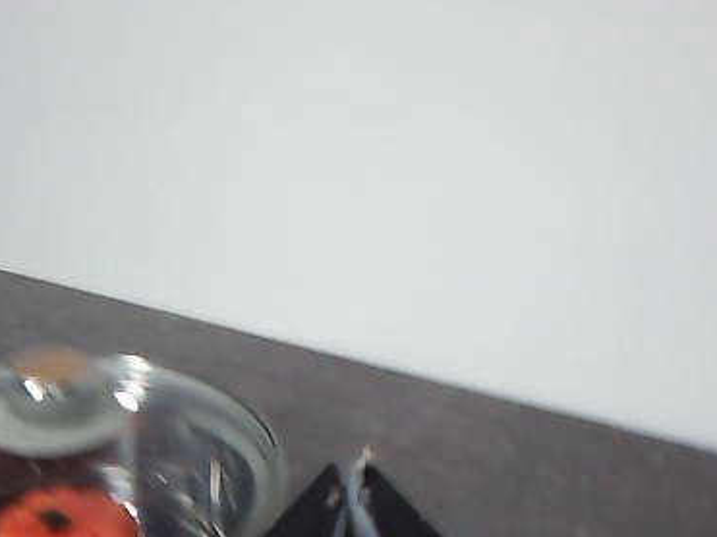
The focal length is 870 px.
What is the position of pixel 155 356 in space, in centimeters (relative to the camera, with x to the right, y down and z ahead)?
(-21.0, 9.1, 89.7)

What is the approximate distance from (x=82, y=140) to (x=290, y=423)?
1.425 ft

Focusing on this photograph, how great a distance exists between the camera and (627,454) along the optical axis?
30.65 inches

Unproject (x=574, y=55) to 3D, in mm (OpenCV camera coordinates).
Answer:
(184, -182, 759)

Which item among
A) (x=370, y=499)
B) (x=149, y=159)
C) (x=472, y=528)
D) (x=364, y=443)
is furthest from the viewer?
(x=149, y=159)

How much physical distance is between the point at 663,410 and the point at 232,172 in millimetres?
496

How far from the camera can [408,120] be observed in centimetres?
83.8

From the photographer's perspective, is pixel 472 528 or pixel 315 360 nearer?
pixel 472 528

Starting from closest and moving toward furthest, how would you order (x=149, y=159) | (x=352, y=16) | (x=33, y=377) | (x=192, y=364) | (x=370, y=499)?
(x=370, y=499) → (x=33, y=377) → (x=352, y=16) → (x=192, y=364) → (x=149, y=159)

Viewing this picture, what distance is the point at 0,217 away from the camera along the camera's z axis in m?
1.078

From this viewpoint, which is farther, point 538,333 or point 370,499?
point 538,333

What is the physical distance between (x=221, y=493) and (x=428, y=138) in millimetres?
436

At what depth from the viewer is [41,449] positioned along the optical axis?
0.419 m

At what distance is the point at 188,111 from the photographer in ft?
3.053

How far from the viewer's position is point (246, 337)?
965 mm

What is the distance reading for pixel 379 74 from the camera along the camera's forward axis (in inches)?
32.88

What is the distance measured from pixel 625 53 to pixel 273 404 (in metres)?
0.439

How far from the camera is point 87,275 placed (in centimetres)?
105.5

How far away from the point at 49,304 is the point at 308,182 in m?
0.353

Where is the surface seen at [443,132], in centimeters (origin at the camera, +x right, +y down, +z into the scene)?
(8.0, -12.8, 82.8)

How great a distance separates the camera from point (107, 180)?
39.34 inches

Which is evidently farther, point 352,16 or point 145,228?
point 145,228

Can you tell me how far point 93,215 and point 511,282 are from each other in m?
0.496
